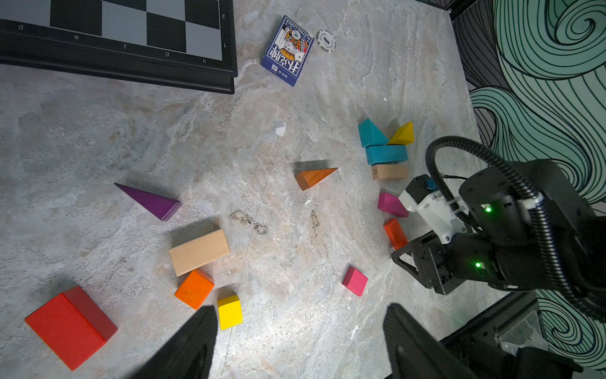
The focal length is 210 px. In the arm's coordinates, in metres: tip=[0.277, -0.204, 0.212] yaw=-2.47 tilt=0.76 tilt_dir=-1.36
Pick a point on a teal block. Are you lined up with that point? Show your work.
Teal block: at (371, 136)
Going straight down, the gripper lands at: (239, 264)
Offset right in the image ≈ 0.207 m
Offset up in the image ≈ 0.191 m
Image right, in the arm's axes = (cos(yaw), sin(yaw)) = (cos(-2.47), sin(-2.47)) = (-0.783, -0.622)
Image up, in the arm's axes = (-sin(yaw), cos(yaw)) = (0.622, -0.783)
Move = offset right · image right + offset up · image up = 0.207 · (-0.783, -0.622) + 0.191 · (0.622, -0.783) = (-0.043, -0.278) m
Target = tip + move = (0.277, -0.204) + (-0.043, -0.278) = (0.234, -0.482) m
Length of the move = √((-0.043)² + (-0.278)²) = 0.281 m
Lined up (within 0.02 m)? 0.281 ≥ 0.02, so no
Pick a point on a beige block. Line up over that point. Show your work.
Beige block: at (199, 251)
Going straight down, the gripper lands at: (239, 264)
Offset right in the image ≈ -0.048 m
Offset up in the image ≈ 0.017 m
Image right, in the arm's axes = (cos(yaw), sin(yaw)) = (cos(-2.47), sin(-2.47)) = (-0.783, -0.622)
Image up, in the arm's axes = (-sin(yaw), cos(yaw)) = (0.622, -0.783)
Move = offset right · image right + offset up · image up = -0.048 · (-0.783, -0.622) + 0.017 · (0.622, -0.783) = (0.048, 0.017) m
Target = tip + move = (0.277, -0.204) + (0.048, 0.017) = (0.325, -0.187) m
Length of the move = √(0.048² + 0.017²) = 0.051 m
Lined up before moving (within 0.02 m)? 0.051 ≥ 0.02, so no
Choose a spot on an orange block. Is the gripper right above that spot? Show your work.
Orange block: at (196, 287)
Going straight down, the gripper lands at: (239, 264)
Offset right in the image ≈ -0.048 m
Offset up in the image ≈ -0.018 m
Image right, in the arm's axes = (cos(yaw), sin(yaw)) = (cos(-2.47), sin(-2.47)) = (-0.783, -0.622)
Image up, in the arm's axes = (-sin(yaw), cos(yaw)) = (0.622, -0.783)
Move = offset right · image right + offset up · image up = -0.048 · (-0.783, -0.622) + (-0.018) · (0.622, -0.783) = (0.026, 0.044) m
Target = tip + move = (0.277, -0.204) + (0.026, 0.044) = (0.303, -0.160) m
Length of the move = √(0.026² + 0.044²) = 0.051 m
Lined up (within 0.02 m)? 0.051 ≥ 0.02, so no
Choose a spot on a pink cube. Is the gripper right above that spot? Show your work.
Pink cube: at (354, 280)
Going straight down, the gripper lands at: (239, 264)
Offset right in the image ≈ 0.171 m
Offset up in the image ≈ -0.030 m
Image right, in the arm's axes = (cos(yaw), sin(yaw)) = (cos(-2.47), sin(-2.47)) = (-0.783, -0.622)
Image up, in the arm's axes = (-sin(yaw), cos(yaw)) = (0.622, -0.783)
Move = offset right · image right + offset up · image up = 0.171 · (-0.783, -0.622) + (-0.030) · (0.622, -0.783) = (-0.153, -0.083) m
Target = tip + move = (0.277, -0.204) + (-0.153, -0.083) = (0.124, -0.287) m
Length of the move = √((-0.153)² + (-0.083)²) = 0.174 m
Lined up (within 0.02 m)? 0.174 ≥ 0.02, so no
